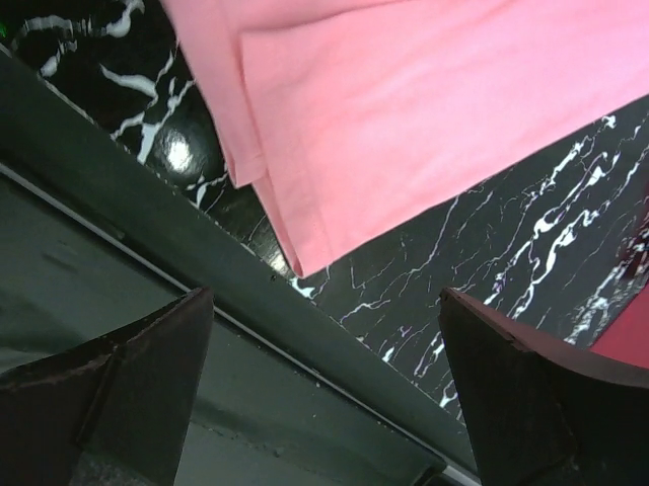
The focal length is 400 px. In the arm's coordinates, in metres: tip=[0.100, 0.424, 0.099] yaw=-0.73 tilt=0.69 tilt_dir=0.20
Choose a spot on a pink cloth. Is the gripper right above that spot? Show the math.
Pink cloth: at (361, 111)
Where the gripper would land: (255, 234)
Gap right in the picture ≈ 0.065 m
Gap up in the picture ≈ 0.065 m
Picture right, in the arm's axes = (cos(yaw), sin(yaw)) = (cos(-0.73), sin(-0.73)) = (0.745, -0.667)
Picture up, in the arm's axes = (-sin(yaw), cos(yaw)) = (0.667, 0.745)
Move = gap right · picture right + gap up · picture up = 0.065 · (0.745, -0.667) + 0.065 · (0.667, 0.745) = (0.092, 0.005) m
Goal = tip + move = (0.100, 0.424) + (0.092, 0.005) = (0.192, 0.429) m
Length of the move = √(0.092² + 0.005²) = 0.092 m
Lined up (within 0.02 m)? 0.092 ≥ 0.02, so no
